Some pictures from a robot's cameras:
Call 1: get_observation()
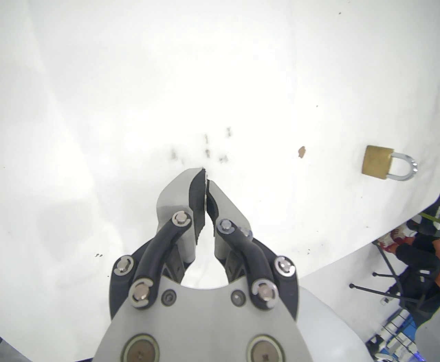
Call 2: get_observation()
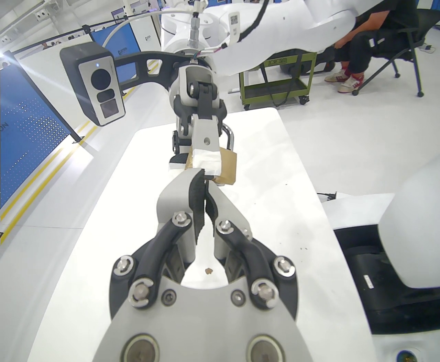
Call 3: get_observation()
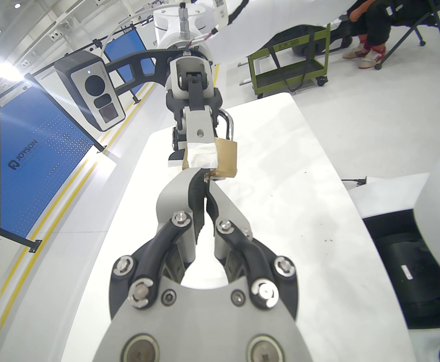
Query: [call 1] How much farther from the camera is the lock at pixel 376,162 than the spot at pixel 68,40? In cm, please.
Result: 12.0 centimetres
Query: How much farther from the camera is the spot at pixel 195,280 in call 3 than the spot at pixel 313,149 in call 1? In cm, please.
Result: 10.5 centimetres
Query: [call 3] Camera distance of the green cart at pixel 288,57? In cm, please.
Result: 205.7 centimetres
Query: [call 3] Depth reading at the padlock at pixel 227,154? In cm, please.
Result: 13.5 centimetres
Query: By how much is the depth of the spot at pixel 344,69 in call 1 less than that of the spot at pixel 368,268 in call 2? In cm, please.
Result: 33.2 centimetres
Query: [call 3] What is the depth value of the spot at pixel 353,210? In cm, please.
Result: 28.0 centimetres
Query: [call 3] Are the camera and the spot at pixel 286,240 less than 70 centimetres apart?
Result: yes
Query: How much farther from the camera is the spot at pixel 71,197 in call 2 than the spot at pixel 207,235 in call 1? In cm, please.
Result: 128.7 centimetres
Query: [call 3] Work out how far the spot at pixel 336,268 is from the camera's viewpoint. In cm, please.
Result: 24.1 centimetres
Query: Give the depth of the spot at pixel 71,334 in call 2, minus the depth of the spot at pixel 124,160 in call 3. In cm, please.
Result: -171.1 centimetres
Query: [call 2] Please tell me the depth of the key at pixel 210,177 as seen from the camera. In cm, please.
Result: 13.0 centimetres
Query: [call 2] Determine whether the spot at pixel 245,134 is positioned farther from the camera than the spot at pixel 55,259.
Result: no
